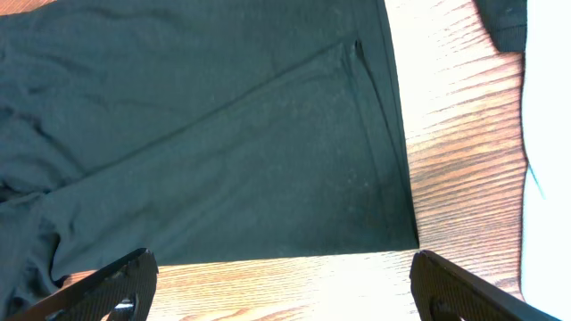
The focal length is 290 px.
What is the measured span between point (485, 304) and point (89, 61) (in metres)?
0.41

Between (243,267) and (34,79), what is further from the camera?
(34,79)

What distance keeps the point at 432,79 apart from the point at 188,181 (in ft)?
0.80

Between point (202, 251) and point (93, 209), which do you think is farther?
point (93, 209)

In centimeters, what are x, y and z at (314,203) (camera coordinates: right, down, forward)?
(2.8, 4.0, 25.9)

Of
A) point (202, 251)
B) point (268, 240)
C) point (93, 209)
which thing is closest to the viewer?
point (268, 240)

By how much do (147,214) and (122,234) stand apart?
51 mm

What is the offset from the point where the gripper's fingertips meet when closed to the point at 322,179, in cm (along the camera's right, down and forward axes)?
(3.5, -1.7, 15.9)

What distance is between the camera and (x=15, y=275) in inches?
15.43

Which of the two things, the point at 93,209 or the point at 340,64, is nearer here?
the point at 340,64

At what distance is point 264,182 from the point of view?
0.898 feet

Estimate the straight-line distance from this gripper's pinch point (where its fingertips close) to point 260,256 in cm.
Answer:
20.1

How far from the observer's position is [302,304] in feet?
0.90

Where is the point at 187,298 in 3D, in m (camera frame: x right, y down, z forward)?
(-0.108, 0.157, 0.325)

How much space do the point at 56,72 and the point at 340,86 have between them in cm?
35.3

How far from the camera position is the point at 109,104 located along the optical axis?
0.33 meters

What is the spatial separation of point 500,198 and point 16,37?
565 mm

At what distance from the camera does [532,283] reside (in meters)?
0.20

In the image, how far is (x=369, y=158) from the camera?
23.8cm

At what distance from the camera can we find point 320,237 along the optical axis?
0.854ft

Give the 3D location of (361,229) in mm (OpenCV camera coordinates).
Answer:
(67, 60, 247)

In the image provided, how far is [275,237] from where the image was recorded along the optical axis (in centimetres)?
27.7

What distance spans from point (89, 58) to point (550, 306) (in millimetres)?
485

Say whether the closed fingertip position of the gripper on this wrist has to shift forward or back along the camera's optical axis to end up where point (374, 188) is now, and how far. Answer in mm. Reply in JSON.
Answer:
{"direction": "forward", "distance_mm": 144}

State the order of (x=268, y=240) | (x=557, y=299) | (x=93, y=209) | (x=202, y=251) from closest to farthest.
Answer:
(x=557, y=299), (x=268, y=240), (x=202, y=251), (x=93, y=209)

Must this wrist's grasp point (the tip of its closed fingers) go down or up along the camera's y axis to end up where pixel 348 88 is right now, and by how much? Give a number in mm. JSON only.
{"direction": "up", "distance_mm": 93}

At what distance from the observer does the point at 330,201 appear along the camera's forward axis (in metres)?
0.25
